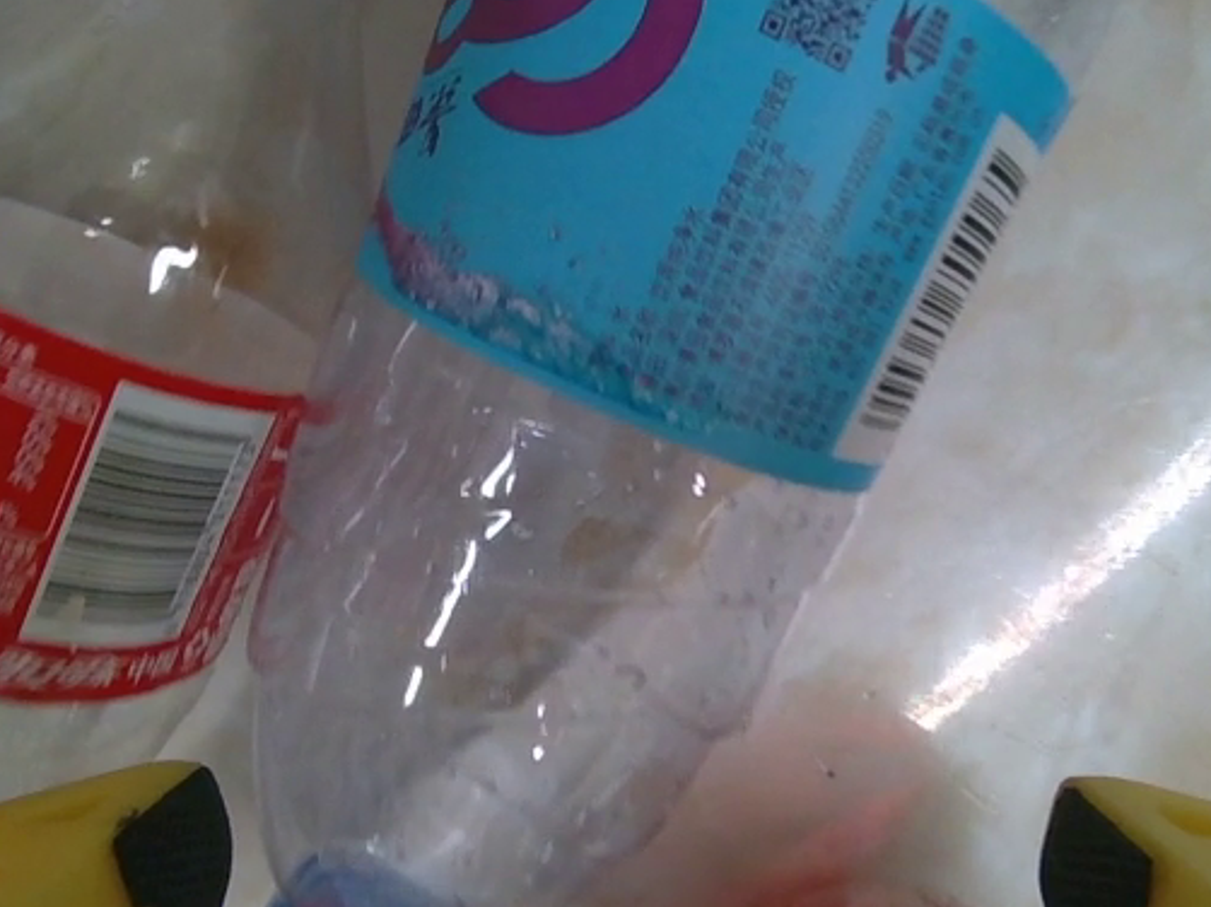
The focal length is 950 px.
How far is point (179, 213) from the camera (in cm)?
11.7
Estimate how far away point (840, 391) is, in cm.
9.3
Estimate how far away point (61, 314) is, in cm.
9.9
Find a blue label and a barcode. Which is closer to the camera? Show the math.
Blue label: pixel (722, 143), depth: about 8.3 cm
Barcode: pixel (170, 469), depth: about 10.9 cm
Depths: 8.3 < 10.9
Answer: blue label
